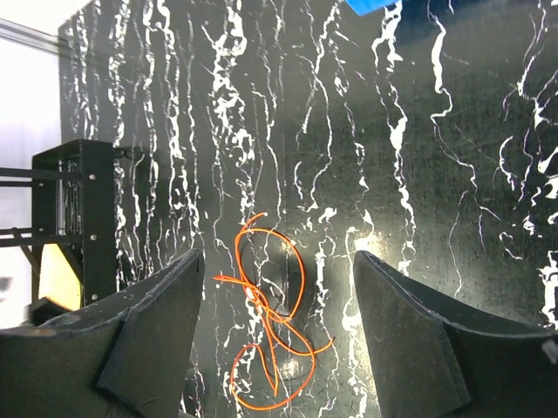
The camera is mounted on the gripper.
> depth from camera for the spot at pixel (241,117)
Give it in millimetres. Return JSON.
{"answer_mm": 415}
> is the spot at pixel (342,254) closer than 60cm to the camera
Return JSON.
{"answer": true}
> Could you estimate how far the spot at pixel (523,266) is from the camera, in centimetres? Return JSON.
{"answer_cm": 25.2}
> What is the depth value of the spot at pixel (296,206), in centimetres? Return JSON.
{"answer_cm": 37.1}
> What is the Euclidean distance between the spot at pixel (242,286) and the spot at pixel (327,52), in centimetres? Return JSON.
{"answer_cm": 28.1}
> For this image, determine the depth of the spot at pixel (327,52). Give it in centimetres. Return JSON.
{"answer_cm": 34.4}
